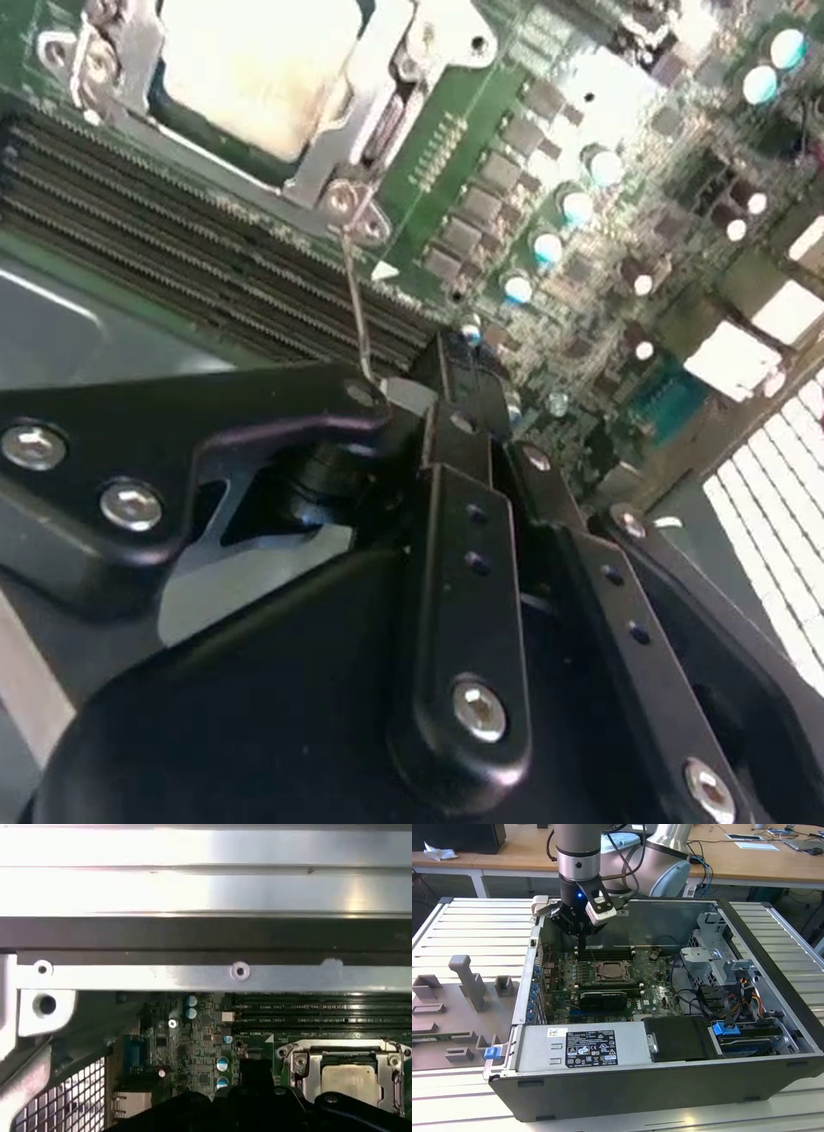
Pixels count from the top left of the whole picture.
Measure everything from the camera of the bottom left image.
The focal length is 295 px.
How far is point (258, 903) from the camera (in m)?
0.25
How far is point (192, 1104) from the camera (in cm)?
10.5
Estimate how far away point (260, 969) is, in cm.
7.4
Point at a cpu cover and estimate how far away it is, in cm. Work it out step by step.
Location: (342, 1052)
Edges: (277, 1059), (403, 1079)
Size in pixels = sqrt((403 - 277)^2 + (1079 - 1059)^2) = 128 px
Actual size ≈ 9.2 cm
Distance from the camera = focal length * actual size / size in pixels = 295 * 9.2 / 128 = 21.2 cm
